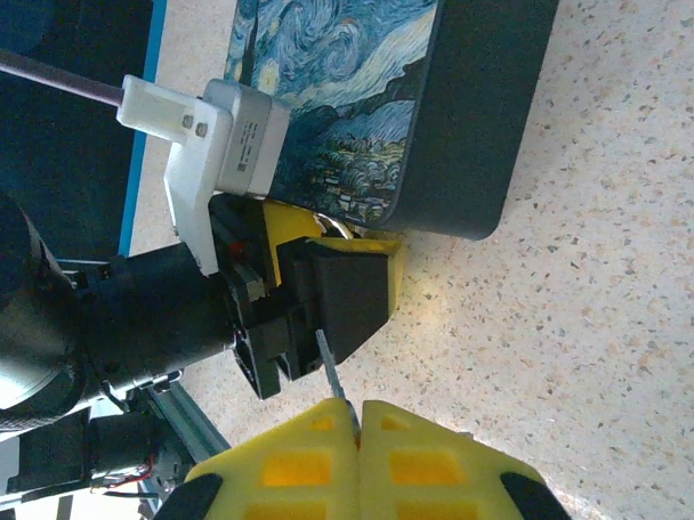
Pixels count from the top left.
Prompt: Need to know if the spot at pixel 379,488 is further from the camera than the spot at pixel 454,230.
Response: No

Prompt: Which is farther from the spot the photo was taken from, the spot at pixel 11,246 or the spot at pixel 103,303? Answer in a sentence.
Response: The more distant is the spot at pixel 103,303.

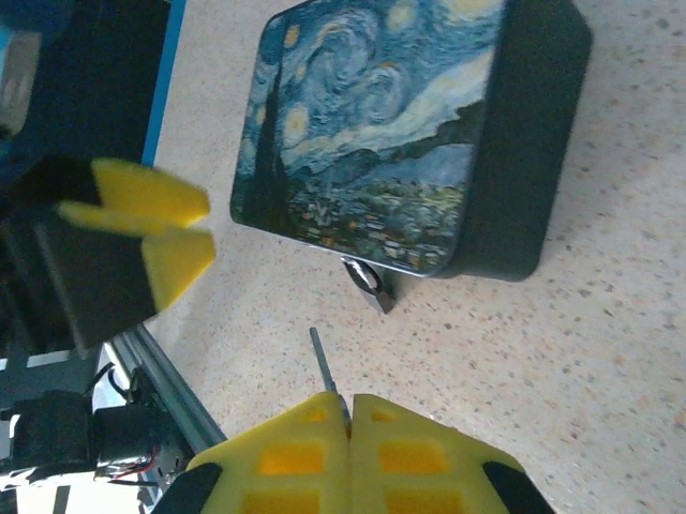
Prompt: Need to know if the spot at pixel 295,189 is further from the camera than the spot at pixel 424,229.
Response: Yes

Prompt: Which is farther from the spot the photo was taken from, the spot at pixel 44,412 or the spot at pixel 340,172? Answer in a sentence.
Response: The more distant is the spot at pixel 44,412.

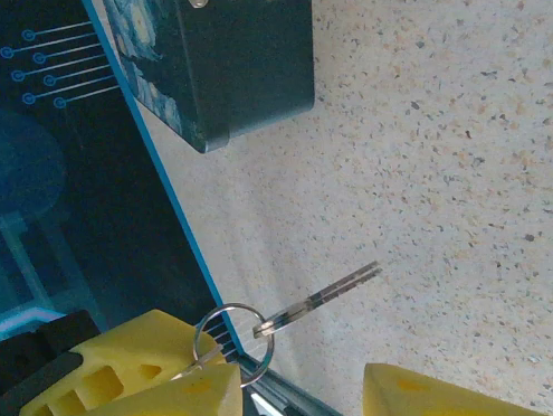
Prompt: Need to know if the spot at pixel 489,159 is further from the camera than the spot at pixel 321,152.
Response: No

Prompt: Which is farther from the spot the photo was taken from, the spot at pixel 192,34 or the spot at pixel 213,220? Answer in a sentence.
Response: The more distant is the spot at pixel 213,220.

